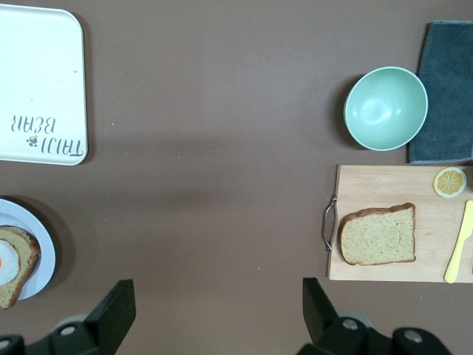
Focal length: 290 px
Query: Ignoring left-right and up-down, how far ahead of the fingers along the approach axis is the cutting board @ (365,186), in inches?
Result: Approximately 14.6in.
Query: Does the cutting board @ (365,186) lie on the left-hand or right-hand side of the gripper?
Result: Confirmed: right.
